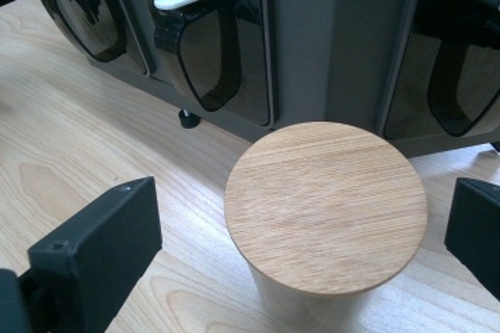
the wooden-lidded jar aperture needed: 6.3 centimetres
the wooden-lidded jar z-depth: 9.7 centimetres
